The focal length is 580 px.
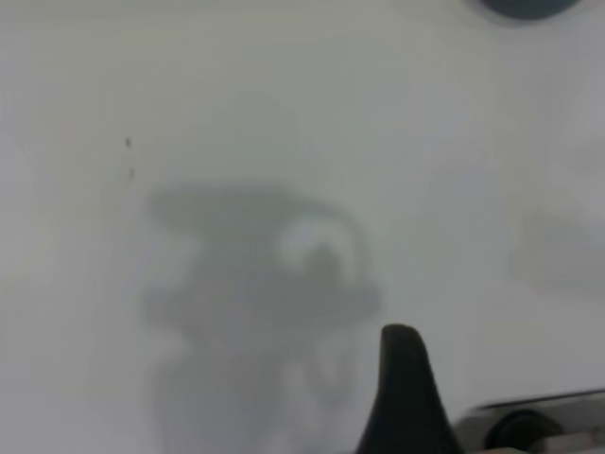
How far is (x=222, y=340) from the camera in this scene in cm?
42.7

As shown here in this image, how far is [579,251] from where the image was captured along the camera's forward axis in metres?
0.44

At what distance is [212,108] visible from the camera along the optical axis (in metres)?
0.43

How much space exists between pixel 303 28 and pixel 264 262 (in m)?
0.18

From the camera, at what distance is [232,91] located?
430 mm

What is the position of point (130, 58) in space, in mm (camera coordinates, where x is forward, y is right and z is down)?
(428, -130, -129)

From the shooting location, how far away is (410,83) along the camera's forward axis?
0.43 m

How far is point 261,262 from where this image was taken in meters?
0.43

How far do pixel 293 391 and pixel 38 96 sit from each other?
0.28 metres

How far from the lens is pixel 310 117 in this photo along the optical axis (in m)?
0.43

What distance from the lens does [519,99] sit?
1.431ft

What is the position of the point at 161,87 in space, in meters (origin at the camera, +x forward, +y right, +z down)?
(0.428, -0.109, -0.108)

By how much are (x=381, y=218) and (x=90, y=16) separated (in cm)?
26.0

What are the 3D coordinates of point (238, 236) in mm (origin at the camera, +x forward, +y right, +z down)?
(428, -52, 2)

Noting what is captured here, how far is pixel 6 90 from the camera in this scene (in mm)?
425

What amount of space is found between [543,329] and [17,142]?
41.0cm

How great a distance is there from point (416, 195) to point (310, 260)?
0.09m

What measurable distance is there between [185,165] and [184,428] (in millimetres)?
194
